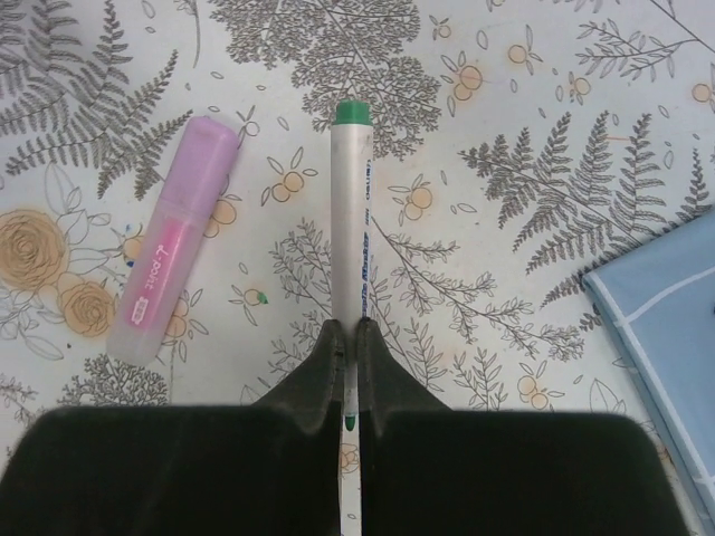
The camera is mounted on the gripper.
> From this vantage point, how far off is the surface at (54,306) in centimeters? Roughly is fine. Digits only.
21
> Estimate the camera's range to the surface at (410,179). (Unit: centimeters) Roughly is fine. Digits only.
21
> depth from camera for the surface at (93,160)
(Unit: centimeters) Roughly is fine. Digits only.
21
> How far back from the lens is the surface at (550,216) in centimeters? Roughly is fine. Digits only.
21
